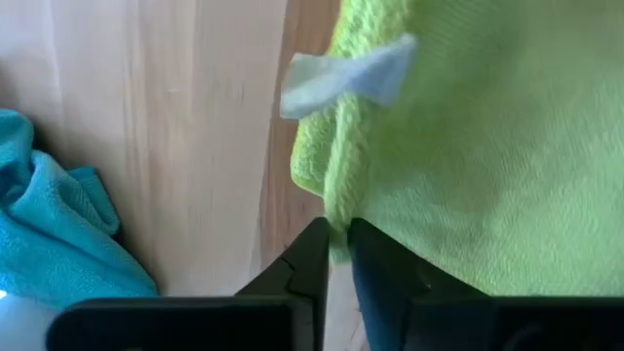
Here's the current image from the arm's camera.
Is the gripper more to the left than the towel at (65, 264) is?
no
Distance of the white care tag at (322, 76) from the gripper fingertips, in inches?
2.2 in
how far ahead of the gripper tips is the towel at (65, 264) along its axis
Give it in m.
0.049 m
